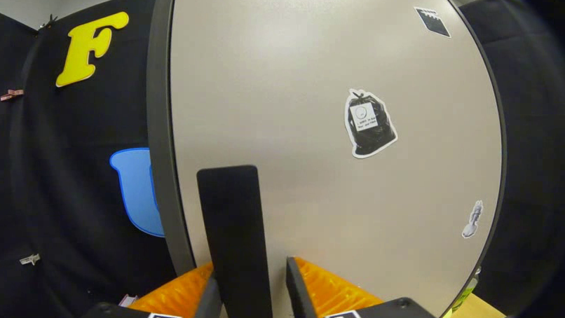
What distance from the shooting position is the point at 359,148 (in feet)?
0.472

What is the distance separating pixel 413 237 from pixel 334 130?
0.129 m

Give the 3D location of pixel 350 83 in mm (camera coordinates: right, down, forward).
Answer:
(47, -58, 142)

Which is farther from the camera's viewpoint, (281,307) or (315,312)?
(281,307)

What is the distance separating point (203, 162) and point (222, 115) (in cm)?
3.3

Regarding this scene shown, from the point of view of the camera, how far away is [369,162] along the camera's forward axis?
146 mm

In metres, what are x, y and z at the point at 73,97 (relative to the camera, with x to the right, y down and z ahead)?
(-0.651, -0.233, 0.476)

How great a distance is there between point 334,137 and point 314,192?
0.134ft

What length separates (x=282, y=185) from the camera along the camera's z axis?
13.5 cm

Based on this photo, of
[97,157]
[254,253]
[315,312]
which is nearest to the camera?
[315,312]

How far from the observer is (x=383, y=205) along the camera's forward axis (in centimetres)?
15.2

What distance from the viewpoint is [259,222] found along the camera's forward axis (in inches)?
4.04

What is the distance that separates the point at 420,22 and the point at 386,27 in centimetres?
6.4

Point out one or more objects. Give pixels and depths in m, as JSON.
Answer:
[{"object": "shoe cabinet door", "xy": [321, 83], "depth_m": 0.137}]

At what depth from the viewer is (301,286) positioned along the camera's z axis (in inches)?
3.90

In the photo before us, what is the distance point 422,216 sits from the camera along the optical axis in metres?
0.164

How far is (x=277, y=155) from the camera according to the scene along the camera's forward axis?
13.3cm

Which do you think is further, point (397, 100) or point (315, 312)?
point (397, 100)
